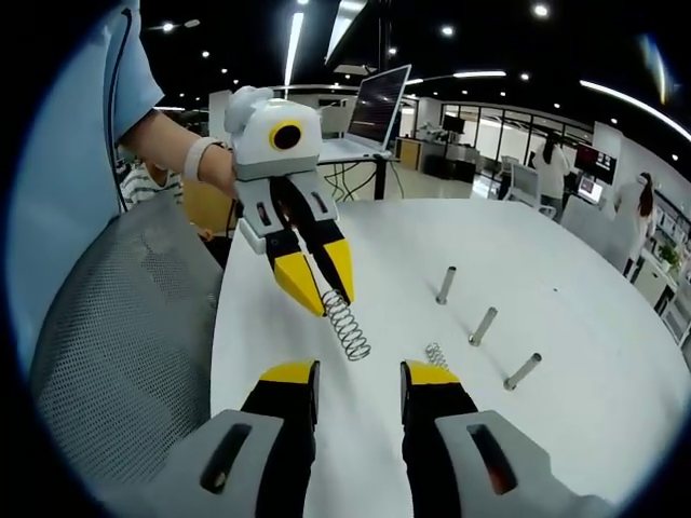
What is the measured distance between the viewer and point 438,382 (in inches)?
3.26

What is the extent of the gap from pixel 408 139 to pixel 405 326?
17.631 feet

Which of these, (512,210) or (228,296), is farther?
(512,210)

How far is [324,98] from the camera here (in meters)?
5.087

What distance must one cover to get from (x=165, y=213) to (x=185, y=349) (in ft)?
0.629

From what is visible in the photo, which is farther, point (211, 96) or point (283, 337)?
point (211, 96)

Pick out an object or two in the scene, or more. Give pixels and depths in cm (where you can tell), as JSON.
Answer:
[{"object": "laptop", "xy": [377, 108], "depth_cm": 51.7}, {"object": "spring", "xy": [348, 325]}]

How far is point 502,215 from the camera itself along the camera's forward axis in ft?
2.166

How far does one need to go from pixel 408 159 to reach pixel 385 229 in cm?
503.2

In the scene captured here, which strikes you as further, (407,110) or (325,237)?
(407,110)

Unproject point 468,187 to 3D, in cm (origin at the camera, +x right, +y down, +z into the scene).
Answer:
(239.5, -164.0, 420.6)

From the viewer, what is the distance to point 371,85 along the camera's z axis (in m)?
0.550

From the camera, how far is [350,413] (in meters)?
0.179

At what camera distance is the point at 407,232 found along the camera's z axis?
48.7cm

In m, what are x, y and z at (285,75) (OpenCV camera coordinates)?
(-1.823, -5.061, 4.326)

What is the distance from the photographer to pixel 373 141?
1.773 feet

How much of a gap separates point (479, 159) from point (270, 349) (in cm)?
619.3

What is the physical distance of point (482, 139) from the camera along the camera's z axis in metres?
4.708
